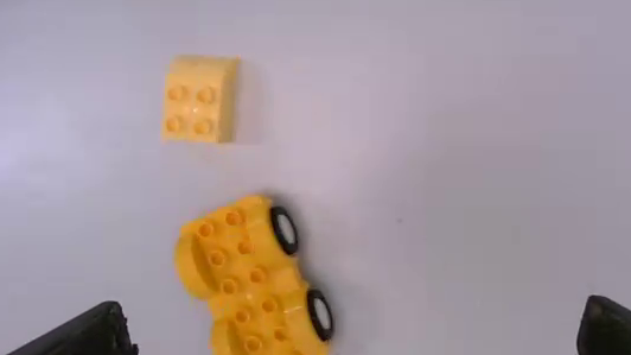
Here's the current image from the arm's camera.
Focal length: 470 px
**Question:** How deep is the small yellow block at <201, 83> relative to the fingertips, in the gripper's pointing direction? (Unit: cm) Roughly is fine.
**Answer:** Estimated 16 cm.

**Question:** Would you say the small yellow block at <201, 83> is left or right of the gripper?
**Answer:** For the small yellow block at <201, 83>, it's left.

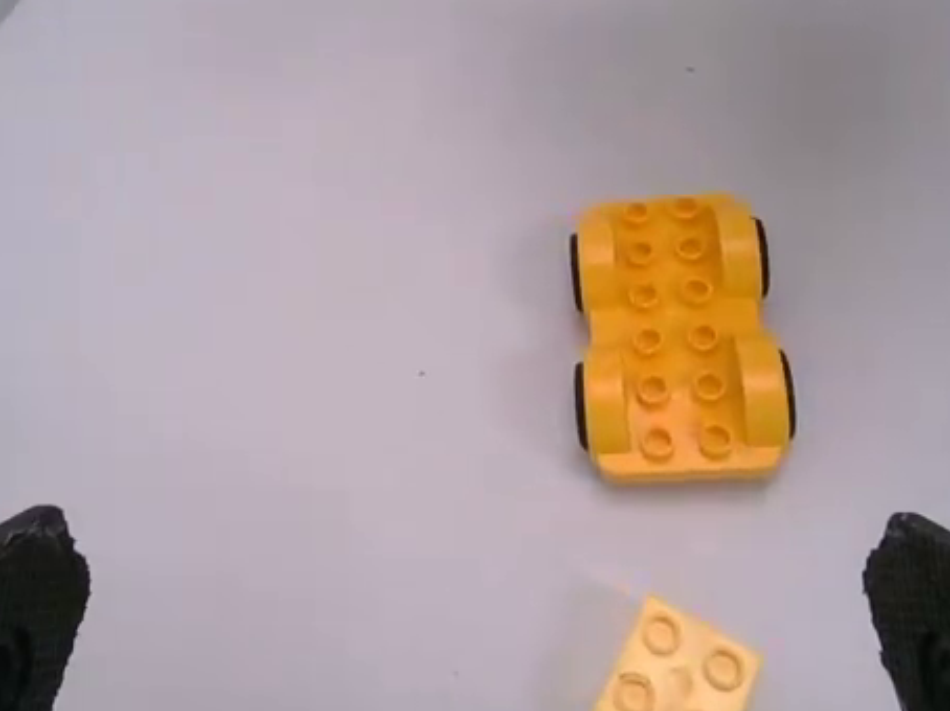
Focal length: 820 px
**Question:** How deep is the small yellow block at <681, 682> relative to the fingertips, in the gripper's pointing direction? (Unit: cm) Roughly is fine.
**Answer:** Estimated 6 cm.

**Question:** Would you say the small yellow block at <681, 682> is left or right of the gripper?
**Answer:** For the small yellow block at <681, 682>, it's right.

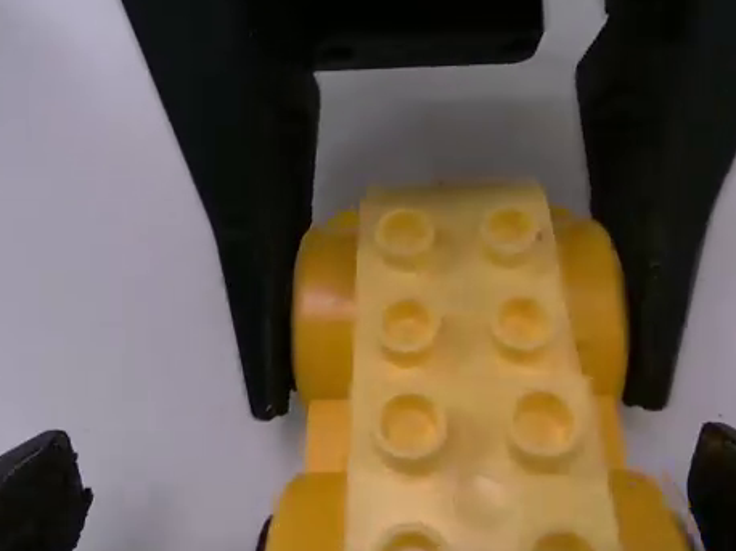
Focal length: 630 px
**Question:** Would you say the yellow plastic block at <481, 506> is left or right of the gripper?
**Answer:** For the yellow plastic block at <481, 506>, it's right.

